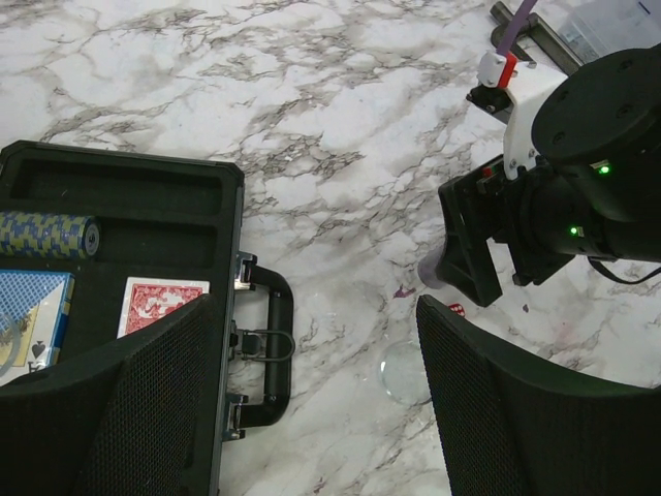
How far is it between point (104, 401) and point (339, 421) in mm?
334

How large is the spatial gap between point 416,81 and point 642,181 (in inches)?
16.34

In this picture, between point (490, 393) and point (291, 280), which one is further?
point (291, 280)

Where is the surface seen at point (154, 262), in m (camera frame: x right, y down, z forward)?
(-0.161, 0.009, 0.360)

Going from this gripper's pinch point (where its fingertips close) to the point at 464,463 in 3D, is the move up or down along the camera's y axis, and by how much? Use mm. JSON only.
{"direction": "down", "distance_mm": 32}

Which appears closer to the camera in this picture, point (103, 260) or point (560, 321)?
point (103, 260)

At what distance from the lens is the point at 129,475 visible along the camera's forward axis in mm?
86

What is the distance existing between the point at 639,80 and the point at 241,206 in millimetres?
310

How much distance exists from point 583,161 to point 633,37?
61.7cm

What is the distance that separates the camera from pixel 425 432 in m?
0.393

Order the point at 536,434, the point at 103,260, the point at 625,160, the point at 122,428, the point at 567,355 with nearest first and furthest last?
the point at 536,434 → the point at 122,428 → the point at 625,160 → the point at 103,260 → the point at 567,355

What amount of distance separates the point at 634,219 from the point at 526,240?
0.279 feet

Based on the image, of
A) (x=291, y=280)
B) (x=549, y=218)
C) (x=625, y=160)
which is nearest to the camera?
(x=625, y=160)

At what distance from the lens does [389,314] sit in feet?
1.396

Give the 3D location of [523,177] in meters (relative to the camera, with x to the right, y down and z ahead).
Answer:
(0.131, -0.053, 0.279)

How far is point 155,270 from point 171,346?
0.253 meters

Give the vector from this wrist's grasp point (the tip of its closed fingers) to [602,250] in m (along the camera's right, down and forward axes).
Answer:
(0.169, -0.020, 0.093)

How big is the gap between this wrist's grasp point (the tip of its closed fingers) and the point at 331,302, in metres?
0.270

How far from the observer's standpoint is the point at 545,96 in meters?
0.261

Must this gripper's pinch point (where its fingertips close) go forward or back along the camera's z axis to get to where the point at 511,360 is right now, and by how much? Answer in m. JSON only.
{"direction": "back", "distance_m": 0.063}

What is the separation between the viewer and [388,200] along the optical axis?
1.547 feet

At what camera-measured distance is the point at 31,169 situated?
363 mm

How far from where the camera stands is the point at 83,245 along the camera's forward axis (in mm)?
325

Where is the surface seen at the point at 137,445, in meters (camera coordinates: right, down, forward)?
(-0.044, 0.043, 0.089)

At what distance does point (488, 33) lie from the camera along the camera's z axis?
0.604 m

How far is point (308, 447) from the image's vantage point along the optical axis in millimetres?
368

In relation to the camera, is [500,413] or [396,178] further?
[396,178]
